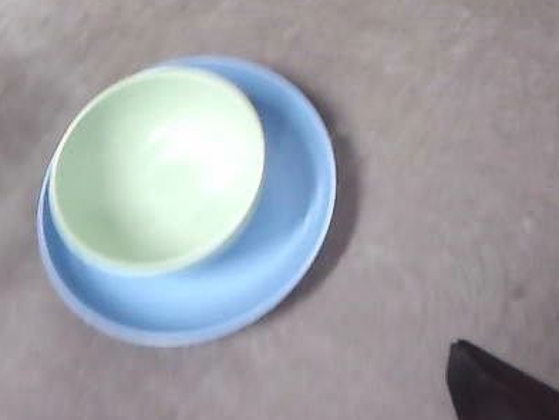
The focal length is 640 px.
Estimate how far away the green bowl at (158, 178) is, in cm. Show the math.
Real span ~ 13.2 cm
Edge pixels: (54, 170), (262, 170)
Span in pixels = 262 - 54 = 208 px
Distance = focal length * real span / span in pixels = 640 * 13.2 / 208 = 40.6 cm
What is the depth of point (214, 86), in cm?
38.8
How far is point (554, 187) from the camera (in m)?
0.37
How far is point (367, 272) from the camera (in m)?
0.38
